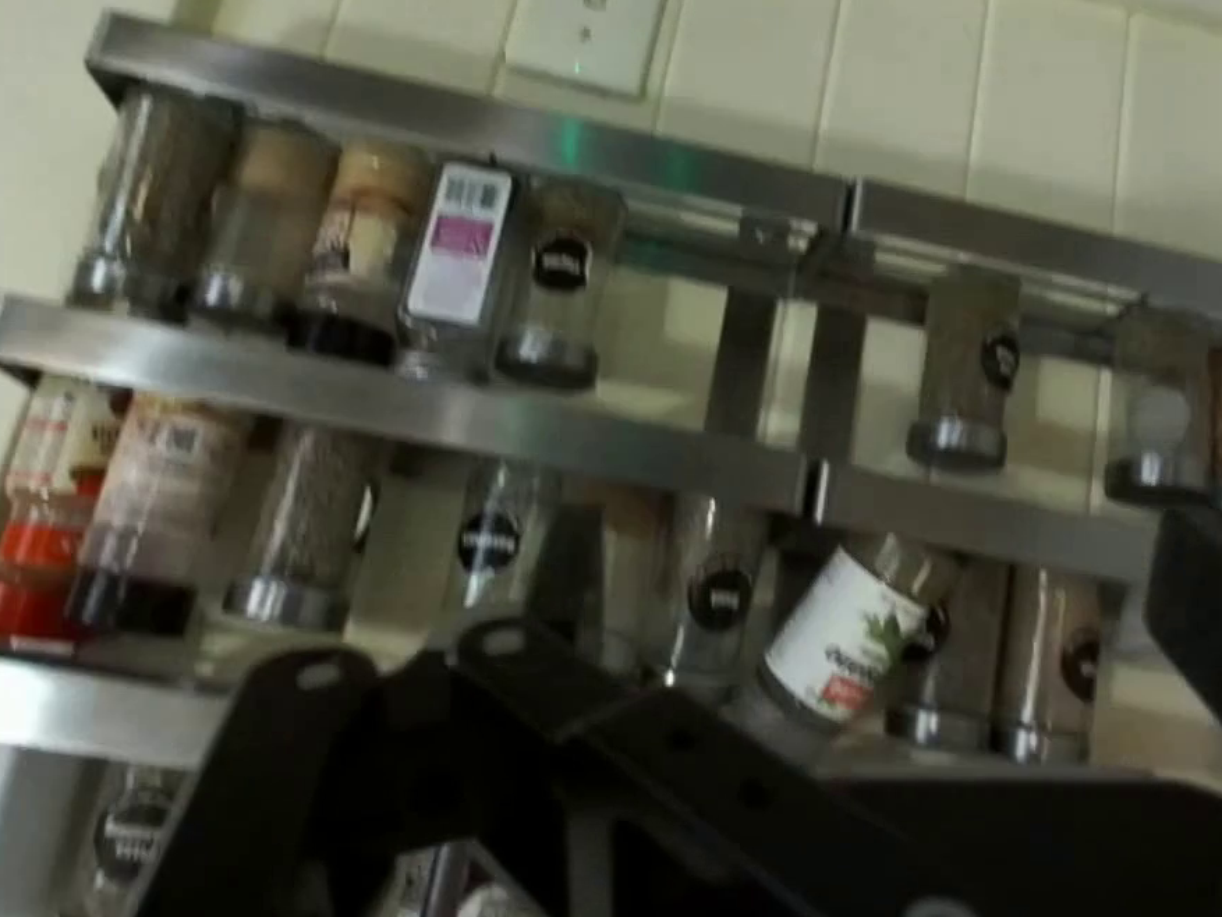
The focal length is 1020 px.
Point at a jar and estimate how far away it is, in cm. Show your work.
Location: (955, 432)
Edges: (924, 363), (1014, 376)
Apparent span = √((1014 − 924)² + (376 − 363)²) = 91 px
True span ≈ 4.0 cm
Depth = focal length × true span ÷ apparent span = 1020 × 4.0 ÷ 91 = 44.8 cm
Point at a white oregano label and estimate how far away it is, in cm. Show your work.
Location: (856, 620)
Edges: (800, 700), (882, 582)
Apparent span = √((882 − 800)² + (700 − 582)²) = 144 px
True span ≈ 5.7 cm
Depth = focal length × true span ÷ apparent span = 1020 × 5.7 ÷ 144 = 40.4 cm
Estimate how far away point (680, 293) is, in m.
0.499
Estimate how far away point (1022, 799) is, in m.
0.093
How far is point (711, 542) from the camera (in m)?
0.408
